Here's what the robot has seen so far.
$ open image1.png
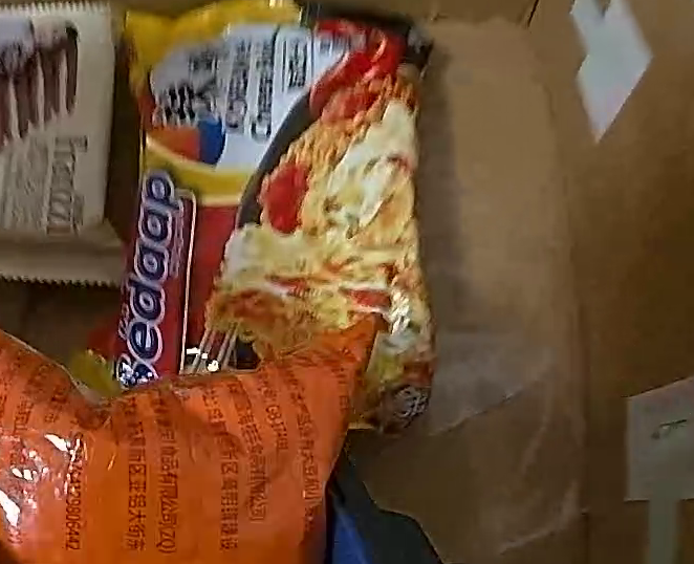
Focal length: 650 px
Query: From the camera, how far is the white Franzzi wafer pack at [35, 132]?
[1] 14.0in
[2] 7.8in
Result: [2] 7.8in
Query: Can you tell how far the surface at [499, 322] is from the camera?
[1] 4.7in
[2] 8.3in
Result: [2] 8.3in
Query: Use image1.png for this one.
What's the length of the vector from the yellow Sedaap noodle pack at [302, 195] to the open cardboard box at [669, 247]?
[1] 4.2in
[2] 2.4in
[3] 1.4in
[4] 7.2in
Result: [1] 4.2in
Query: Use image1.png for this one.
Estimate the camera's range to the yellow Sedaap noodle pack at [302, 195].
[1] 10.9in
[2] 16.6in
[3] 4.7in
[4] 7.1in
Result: [4] 7.1in
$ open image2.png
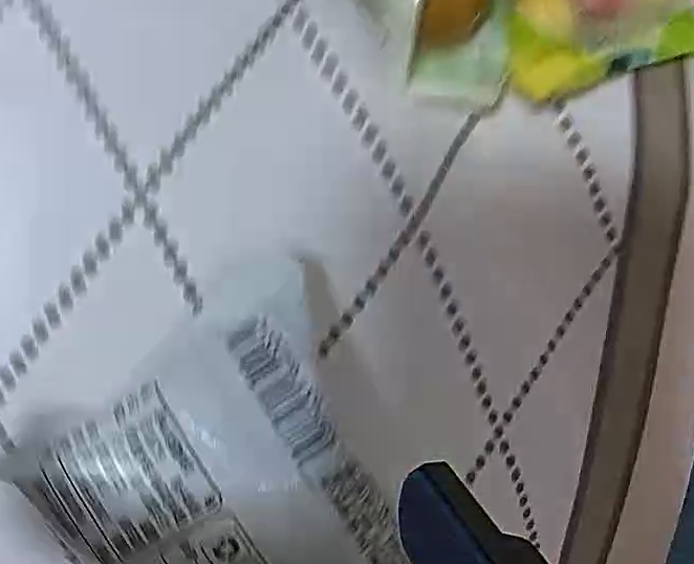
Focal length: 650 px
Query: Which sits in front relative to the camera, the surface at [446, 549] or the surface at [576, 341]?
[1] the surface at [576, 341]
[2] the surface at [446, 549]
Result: [2] the surface at [446, 549]
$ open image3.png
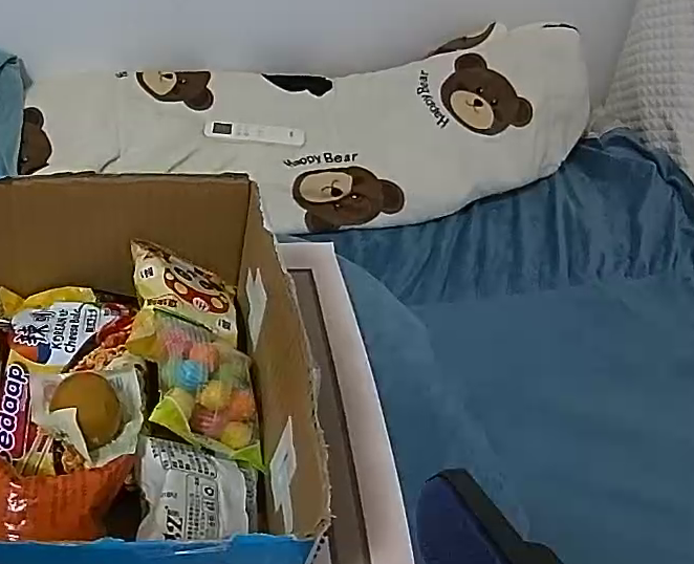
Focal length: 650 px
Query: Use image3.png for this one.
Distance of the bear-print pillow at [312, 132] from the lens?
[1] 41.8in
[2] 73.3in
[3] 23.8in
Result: [1] 41.8in
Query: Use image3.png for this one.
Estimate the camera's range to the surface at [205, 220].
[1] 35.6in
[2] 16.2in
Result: [2] 16.2in
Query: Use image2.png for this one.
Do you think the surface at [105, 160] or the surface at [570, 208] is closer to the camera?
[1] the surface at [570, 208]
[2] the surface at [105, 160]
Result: [2] the surface at [105, 160]
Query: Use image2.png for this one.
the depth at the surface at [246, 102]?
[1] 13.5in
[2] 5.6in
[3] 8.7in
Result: [2] 5.6in
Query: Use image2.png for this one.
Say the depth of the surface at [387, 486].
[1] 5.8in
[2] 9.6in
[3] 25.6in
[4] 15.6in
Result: [1] 5.8in
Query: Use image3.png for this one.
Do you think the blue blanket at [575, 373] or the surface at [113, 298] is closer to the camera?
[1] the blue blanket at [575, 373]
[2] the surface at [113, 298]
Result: [2] the surface at [113, 298]
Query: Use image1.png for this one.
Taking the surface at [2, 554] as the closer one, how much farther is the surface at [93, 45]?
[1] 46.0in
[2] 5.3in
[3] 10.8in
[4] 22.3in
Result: [2] 5.3in
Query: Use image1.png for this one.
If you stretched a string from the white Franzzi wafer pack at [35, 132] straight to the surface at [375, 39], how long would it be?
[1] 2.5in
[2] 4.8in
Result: [2] 4.8in
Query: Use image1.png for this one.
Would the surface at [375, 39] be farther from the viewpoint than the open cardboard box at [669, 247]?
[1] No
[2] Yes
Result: [2] Yes
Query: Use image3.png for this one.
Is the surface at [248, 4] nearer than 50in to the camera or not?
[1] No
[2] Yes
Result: [2] Yes
